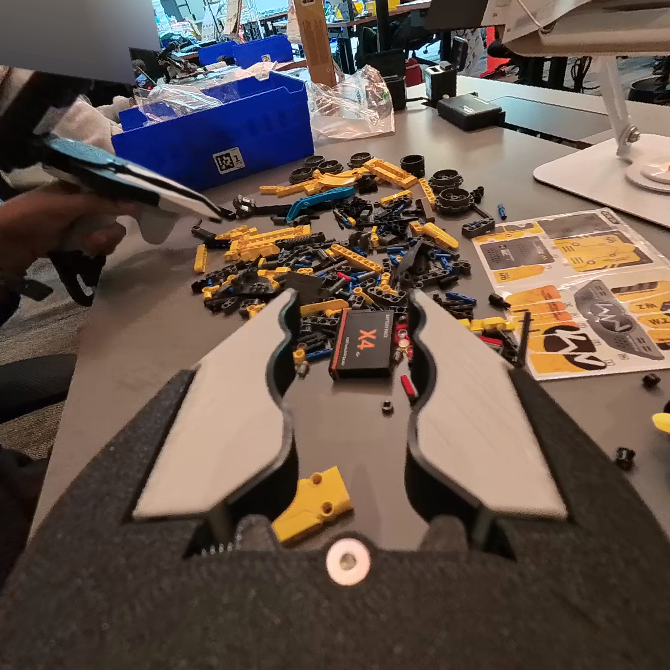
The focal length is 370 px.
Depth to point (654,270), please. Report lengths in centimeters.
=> about 25.7 cm
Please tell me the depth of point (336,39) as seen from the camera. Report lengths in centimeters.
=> about 398.7 cm
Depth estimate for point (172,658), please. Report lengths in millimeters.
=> about 45 mm
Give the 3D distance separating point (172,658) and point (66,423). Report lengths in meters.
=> about 0.288 m
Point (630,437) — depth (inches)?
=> about 7.0 in
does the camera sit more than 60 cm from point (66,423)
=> nope
